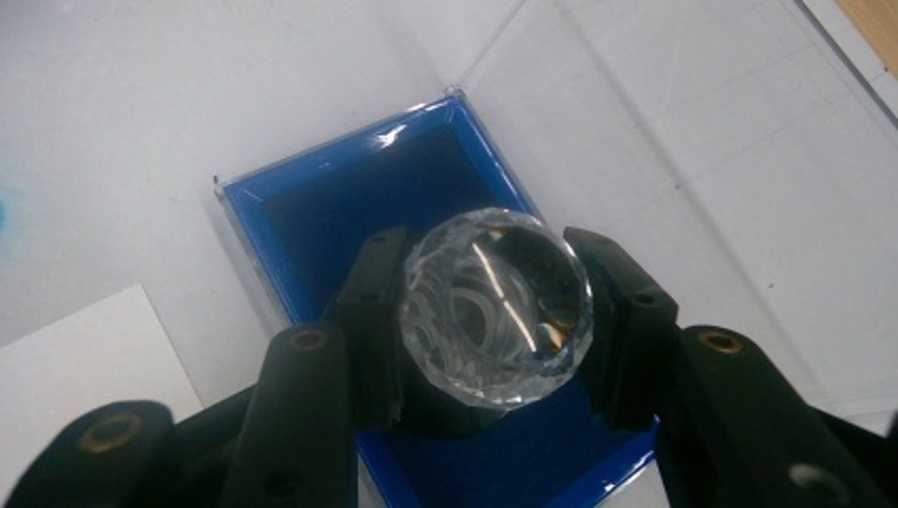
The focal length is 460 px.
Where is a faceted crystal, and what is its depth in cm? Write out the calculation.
Position in the image: (496, 297)
Endpoints: (494, 210), (494, 407)
Apparent span = 407 - 210 = 197 px
True span ≈ 3.7 cm
Distance from the camera = focal length * true span / apparent span = 460 * 3.7 / 197 = 8.6 cm
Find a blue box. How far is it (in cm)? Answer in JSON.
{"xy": [416, 170], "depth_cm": 15.0}
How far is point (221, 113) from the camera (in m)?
0.157
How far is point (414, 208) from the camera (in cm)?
14.6
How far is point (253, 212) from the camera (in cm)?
13.5
